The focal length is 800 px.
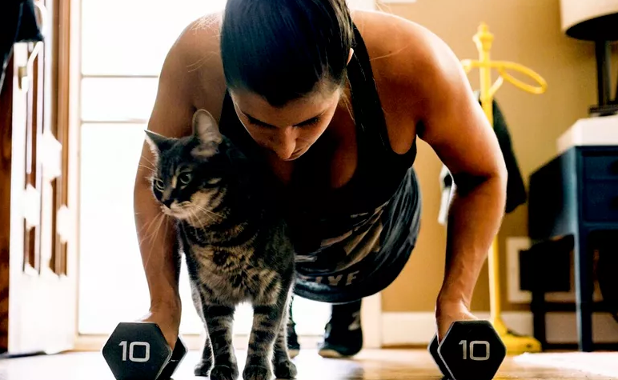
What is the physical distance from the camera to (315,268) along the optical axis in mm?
1599

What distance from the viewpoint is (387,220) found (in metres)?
1.54

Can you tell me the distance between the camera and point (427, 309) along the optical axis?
2.93 metres

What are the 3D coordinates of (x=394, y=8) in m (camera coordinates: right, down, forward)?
(0.32, -0.69, 3.03)

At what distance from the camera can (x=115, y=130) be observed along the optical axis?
325cm

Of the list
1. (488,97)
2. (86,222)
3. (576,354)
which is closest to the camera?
(576,354)

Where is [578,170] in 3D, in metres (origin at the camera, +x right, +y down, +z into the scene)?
(0.81, -0.06, 2.39)

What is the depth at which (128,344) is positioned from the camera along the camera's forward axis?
114 cm

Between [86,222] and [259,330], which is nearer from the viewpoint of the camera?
[259,330]

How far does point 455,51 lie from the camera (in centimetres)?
304

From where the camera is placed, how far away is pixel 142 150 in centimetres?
135

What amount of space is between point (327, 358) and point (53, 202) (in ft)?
4.10

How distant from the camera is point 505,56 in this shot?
3024 mm

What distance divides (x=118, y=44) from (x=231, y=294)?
234 cm

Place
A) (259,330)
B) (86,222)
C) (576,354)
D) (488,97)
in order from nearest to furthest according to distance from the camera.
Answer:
(259,330) < (576,354) < (488,97) < (86,222)

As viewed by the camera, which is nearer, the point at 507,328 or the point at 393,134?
the point at 393,134

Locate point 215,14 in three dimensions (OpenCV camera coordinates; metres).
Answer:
(-0.15, -0.28, 1.25)

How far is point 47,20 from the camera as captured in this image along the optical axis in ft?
8.87

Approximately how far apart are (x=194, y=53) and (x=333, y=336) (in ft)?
3.59

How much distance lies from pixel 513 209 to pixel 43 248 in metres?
1.55

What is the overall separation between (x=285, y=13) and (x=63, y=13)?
2.32 metres

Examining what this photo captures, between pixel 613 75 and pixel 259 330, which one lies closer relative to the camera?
pixel 259 330

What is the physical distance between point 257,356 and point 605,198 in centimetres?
157
